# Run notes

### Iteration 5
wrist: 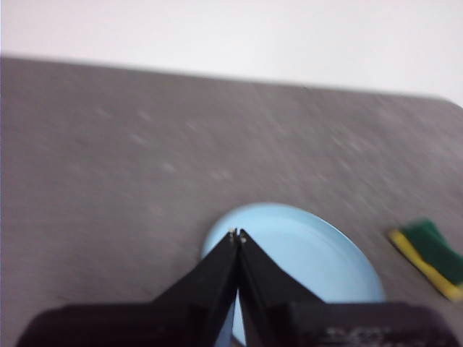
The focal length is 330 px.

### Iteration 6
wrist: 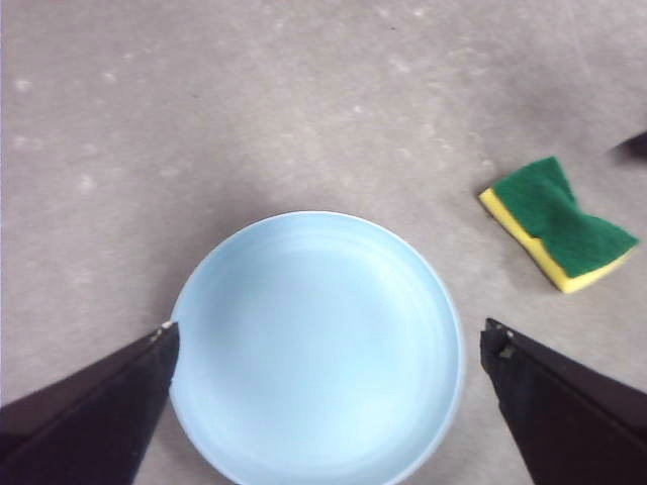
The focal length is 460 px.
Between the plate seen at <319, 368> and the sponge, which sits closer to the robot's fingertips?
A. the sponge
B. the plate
B
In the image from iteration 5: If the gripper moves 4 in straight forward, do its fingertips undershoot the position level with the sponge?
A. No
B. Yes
B
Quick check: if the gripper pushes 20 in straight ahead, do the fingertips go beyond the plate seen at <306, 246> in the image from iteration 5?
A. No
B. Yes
B
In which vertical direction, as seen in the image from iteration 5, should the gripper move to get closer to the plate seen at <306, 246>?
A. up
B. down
B
